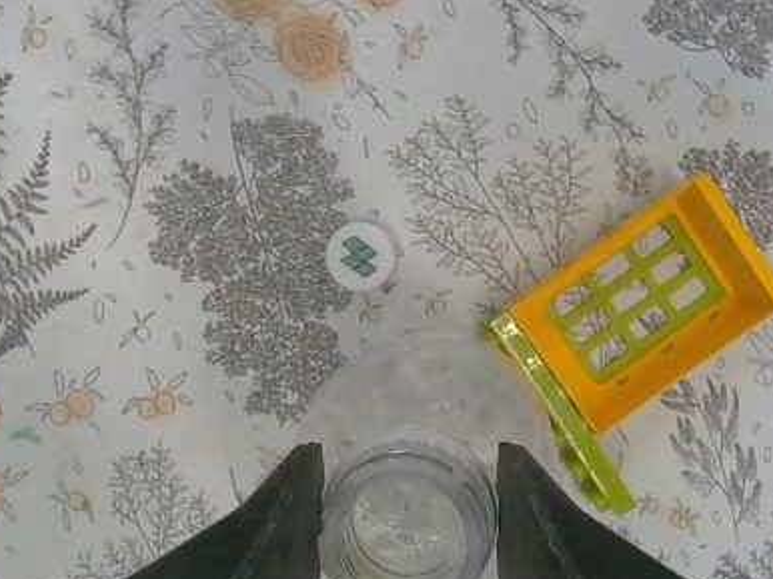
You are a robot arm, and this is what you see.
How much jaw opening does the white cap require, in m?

It measures about 0.028 m.

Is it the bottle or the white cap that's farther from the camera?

The white cap, I'd say.

